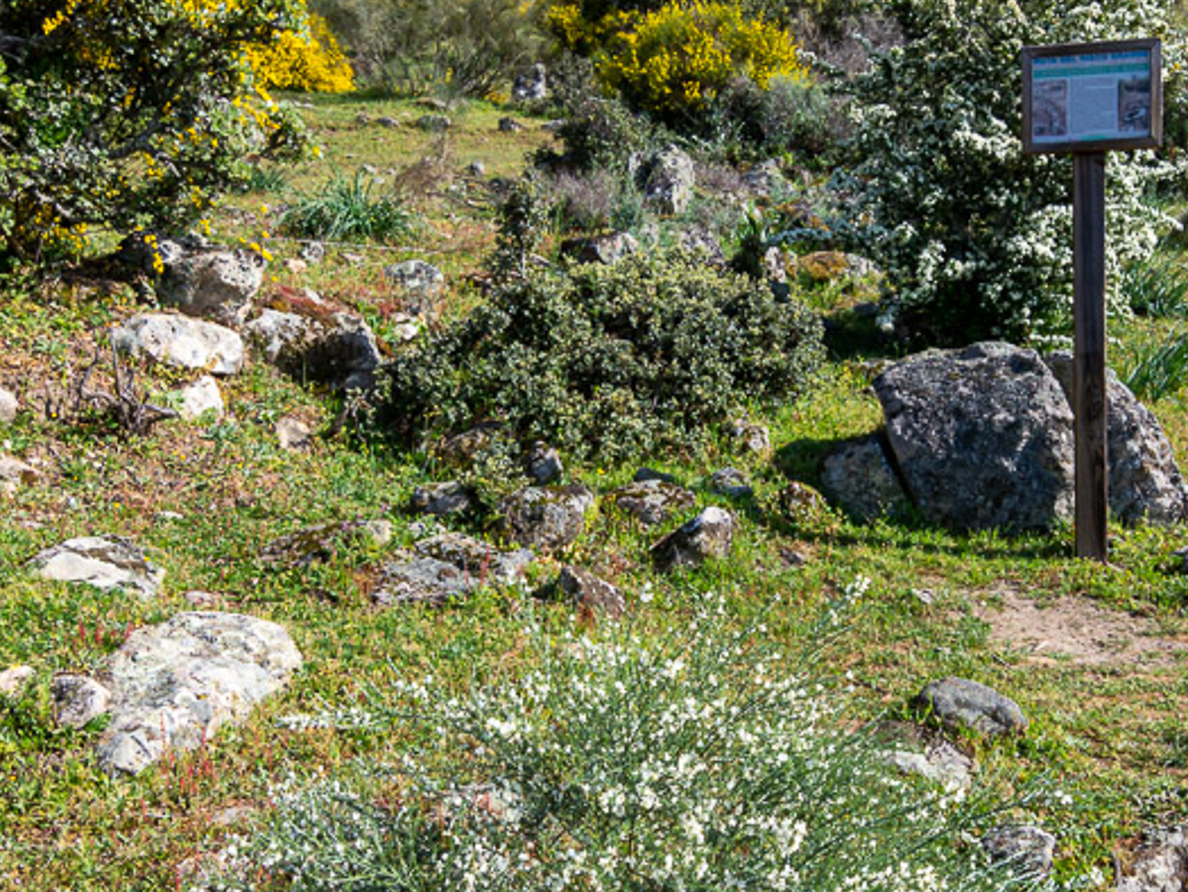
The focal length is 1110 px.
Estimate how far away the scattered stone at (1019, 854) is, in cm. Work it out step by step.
Opposite edges: (982, 842), (1056, 842)
Actual size: about 28.0 cm
Size in pixels = 1056 - 982 = 74 px
Distance = focal length * actual size / size in pixels = 1110 * 28.0 / 74 = 420.0 cm
